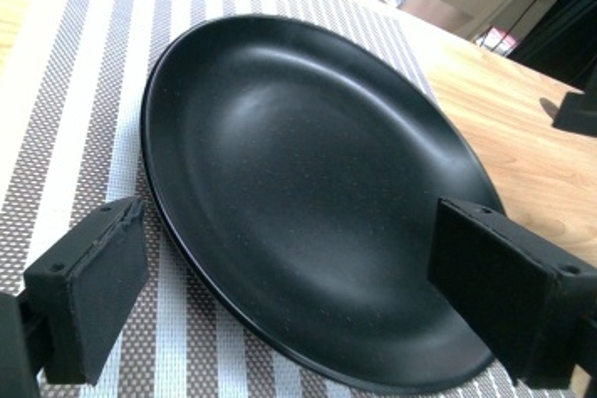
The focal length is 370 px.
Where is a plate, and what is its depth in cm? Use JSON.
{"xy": [304, 163], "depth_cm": 20.0}
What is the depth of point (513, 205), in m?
0.280
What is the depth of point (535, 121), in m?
0.390
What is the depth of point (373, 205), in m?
0.207
